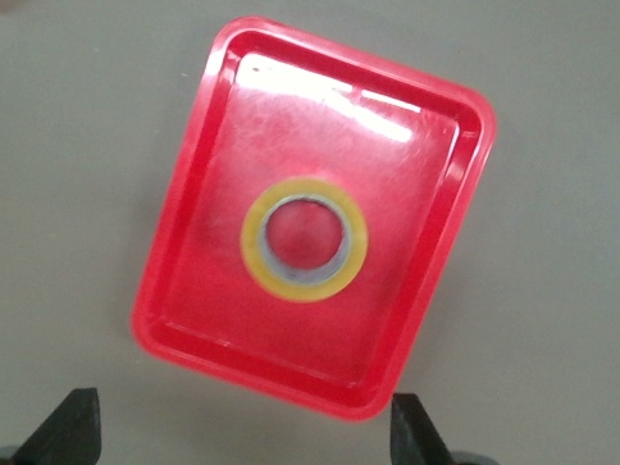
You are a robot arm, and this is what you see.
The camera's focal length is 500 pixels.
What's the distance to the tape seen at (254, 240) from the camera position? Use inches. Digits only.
18.8
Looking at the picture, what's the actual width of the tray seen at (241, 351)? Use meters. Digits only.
0.265
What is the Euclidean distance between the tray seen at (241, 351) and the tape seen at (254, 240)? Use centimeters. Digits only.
12.0
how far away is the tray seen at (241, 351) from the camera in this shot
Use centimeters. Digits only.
50.8
